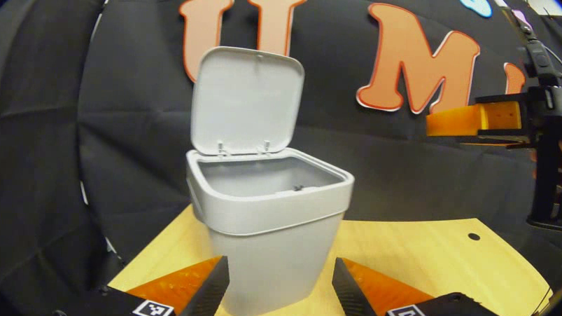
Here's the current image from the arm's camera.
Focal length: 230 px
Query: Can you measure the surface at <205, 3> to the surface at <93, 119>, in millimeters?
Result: Straight line: 496 millimeters.
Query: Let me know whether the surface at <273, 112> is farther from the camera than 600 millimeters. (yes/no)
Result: no
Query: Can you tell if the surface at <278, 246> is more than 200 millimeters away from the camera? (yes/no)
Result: yes
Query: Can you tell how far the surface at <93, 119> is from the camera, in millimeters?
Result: Around 485 millimeters.
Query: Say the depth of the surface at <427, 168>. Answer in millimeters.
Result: It's about 576 millimeters away.
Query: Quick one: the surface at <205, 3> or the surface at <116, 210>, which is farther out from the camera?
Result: The surface at <116, 210> lies farther out.
